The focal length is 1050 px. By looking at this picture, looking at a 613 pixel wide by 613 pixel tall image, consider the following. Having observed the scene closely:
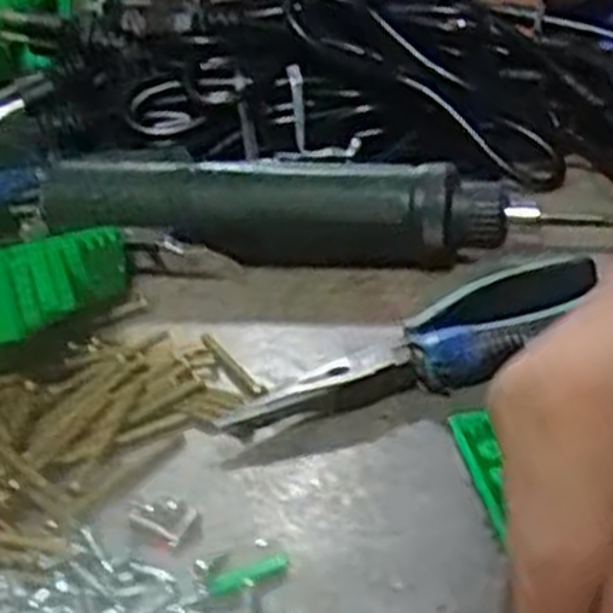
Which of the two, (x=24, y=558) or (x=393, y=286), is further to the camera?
(x=393, y=286)

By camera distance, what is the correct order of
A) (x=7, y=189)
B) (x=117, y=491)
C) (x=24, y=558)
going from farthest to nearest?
(x=7, y=189) > (x=117, y=491) > (x=24, y=558)

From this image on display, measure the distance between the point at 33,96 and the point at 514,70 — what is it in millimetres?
262

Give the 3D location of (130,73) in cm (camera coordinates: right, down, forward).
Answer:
(-9.2, -12.2, 55.9)

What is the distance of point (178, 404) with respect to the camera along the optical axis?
0.365 m

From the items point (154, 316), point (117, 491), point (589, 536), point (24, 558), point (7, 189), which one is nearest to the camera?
point (589, 536)

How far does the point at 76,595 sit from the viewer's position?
27.7 cm

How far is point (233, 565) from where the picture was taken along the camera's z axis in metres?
0.285

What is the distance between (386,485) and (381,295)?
0.141 meters

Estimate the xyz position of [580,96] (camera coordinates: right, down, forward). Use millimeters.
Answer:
(151, -116, 574)

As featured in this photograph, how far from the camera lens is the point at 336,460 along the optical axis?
1.075 ft

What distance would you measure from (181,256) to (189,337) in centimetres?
6.1

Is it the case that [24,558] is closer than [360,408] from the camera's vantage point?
Yes

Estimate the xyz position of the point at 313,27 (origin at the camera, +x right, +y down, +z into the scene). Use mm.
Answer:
(4, -142, 541)

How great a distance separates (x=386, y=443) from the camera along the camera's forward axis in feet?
1.085

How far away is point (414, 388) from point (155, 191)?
0.574 ft

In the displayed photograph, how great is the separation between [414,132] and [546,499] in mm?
397

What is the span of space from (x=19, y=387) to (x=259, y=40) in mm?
258

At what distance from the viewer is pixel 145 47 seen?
56.0 cm

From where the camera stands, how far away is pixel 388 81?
55.0cm

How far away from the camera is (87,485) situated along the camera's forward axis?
32.9cm

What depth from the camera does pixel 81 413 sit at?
1.186 feet

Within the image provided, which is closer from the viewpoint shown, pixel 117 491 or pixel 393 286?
pixel 117 491
